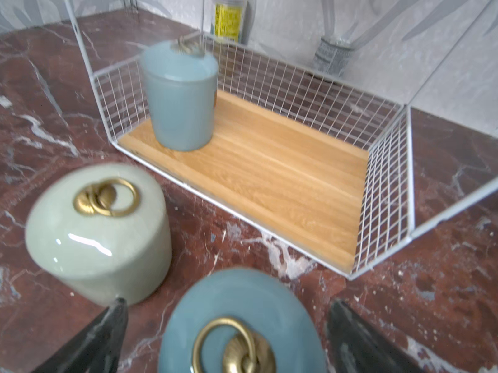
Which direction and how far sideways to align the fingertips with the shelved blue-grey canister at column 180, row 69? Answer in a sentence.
Relative to the jaws, the side-to-side position of the shelved blue-grey canister at column 180, row 69 is 4.6 cm left.
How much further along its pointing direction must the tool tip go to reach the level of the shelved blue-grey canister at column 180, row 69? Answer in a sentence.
Depth-wise, along the approach, the shelved blue-grey canister at column 180, row 69 lies in front of the fingers by 16.6 cm.
